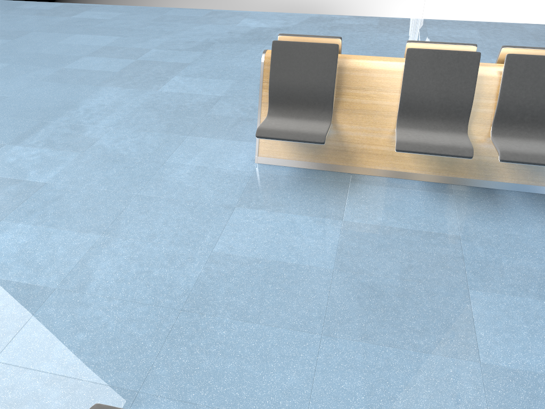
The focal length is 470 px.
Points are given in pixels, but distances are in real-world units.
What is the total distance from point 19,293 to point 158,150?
1726mm

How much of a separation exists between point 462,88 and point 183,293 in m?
2.32

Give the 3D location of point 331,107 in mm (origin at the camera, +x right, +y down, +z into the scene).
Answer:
(441, -722, 3508)

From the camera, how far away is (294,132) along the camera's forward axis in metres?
3.30

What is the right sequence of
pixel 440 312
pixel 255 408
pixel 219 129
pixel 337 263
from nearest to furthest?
pixel 255 408 < pixel 440 312 < pixel 337 263 < pixel 219 129

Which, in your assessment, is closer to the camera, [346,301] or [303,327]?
[303,327]

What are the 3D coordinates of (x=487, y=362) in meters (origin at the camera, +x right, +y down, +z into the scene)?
(1.00, 0.73, 2.19)

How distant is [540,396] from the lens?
6.69 ft

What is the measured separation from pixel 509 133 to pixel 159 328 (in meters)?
2.64

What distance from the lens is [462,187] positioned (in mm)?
3451

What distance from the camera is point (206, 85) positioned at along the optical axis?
207 inches

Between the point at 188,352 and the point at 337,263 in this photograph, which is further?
the point at 337,263

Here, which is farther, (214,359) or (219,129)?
(219,129)

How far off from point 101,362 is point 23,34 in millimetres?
6658

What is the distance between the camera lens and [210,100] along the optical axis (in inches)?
193

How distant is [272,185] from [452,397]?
1.91m

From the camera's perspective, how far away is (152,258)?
2815 millimetres

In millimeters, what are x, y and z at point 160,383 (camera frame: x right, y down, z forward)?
(-500, 796, 2105)

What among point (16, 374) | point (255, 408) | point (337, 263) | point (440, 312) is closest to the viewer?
point (255, 408)

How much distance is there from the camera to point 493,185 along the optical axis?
343 cm

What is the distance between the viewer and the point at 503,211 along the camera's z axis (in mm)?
3194

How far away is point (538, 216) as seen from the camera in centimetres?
315

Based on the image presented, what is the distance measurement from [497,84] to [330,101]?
3.79 ft
